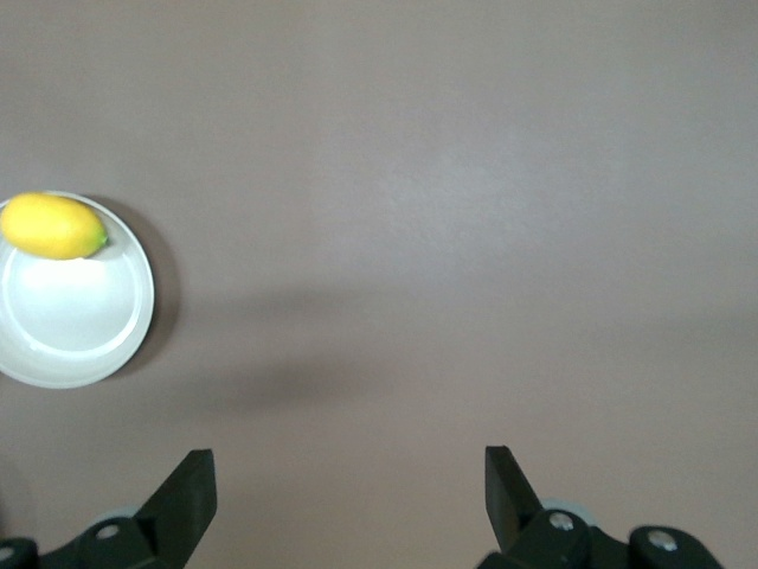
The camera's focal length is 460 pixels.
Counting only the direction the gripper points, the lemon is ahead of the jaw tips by 260 mm.
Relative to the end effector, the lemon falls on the left.
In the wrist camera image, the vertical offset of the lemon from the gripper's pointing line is 85 mm up.
